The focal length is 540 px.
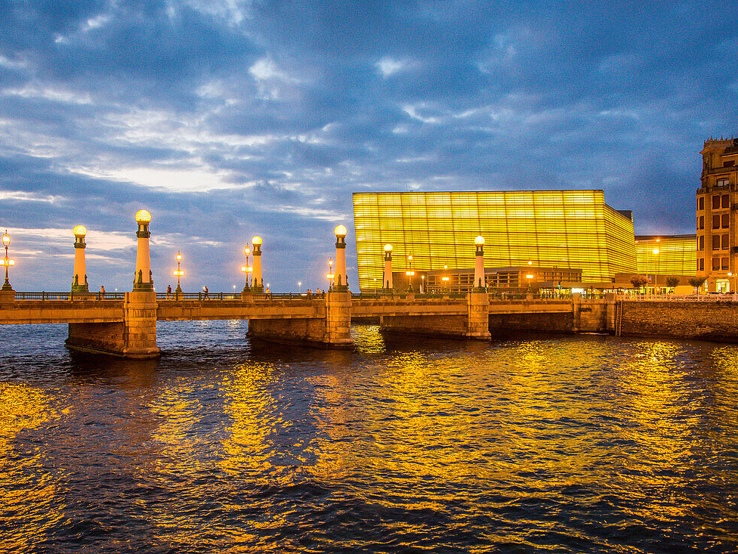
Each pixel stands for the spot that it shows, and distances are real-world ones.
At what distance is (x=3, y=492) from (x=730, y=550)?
1782 cm

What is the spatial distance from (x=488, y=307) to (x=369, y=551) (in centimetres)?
5012

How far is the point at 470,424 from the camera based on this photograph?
885 inches

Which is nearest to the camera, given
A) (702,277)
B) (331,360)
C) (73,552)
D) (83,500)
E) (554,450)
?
(73,552)

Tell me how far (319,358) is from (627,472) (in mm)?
29457

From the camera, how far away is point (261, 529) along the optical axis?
12690mm

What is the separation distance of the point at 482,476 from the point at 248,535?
7185mm

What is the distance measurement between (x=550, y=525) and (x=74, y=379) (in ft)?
101

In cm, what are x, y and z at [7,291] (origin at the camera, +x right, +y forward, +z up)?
(-2379, 3583, -95)

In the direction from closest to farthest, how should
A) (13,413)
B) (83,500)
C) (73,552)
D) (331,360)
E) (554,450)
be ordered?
(73,552) → (83,500) → (554,450) → (13,413) → (331,360)

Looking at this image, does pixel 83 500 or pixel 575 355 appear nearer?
pixel 83 500

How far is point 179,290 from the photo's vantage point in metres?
50.6

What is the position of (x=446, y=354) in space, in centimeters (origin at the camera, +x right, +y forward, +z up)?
(680, 4790, -688)

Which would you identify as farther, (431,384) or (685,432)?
(431,384)

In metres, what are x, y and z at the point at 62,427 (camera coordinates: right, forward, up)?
(-12.10, 21.49, -5.94)

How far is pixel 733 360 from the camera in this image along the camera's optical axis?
4233 centimetres

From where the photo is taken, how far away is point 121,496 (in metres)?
14.4

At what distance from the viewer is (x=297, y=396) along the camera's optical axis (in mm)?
28454

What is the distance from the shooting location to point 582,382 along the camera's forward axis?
108ft

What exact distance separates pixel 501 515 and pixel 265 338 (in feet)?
159

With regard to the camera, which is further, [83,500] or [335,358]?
[335,358]

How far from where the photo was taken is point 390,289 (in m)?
59.1

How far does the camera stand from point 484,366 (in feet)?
133
